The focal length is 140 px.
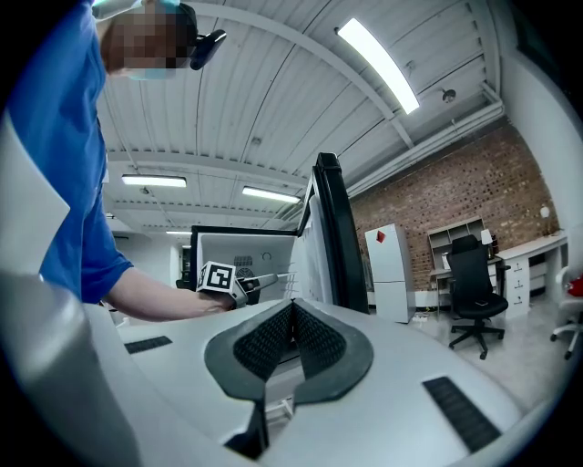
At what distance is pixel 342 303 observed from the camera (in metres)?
0.139

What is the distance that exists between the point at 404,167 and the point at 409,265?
5.641 ft

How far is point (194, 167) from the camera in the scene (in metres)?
1.799

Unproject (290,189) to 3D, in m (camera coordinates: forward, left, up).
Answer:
(3.148, 0.079, 1.005)

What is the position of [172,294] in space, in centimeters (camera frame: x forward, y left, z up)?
(22.1, 25.4, -13.0)

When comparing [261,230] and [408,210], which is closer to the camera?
[261,230]

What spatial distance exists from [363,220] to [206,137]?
321.3cm

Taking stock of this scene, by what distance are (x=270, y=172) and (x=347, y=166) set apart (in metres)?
1.528

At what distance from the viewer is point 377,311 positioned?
6.102 feet

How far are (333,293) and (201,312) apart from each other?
10.73 inches

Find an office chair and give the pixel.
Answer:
(474,293)

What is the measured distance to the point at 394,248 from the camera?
1739 mm

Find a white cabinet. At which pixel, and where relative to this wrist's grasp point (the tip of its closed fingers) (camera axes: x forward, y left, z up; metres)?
(387,269), offset (1.703, -1.423, -0.509)

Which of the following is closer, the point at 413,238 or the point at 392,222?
the point at 413,238

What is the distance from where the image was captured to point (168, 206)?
2.916m

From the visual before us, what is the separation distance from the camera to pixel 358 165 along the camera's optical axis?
8.139ft

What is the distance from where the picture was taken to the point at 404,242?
1.937 metres

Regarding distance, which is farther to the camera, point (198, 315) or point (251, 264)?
point (251, 264)

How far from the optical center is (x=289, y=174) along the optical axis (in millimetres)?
2629
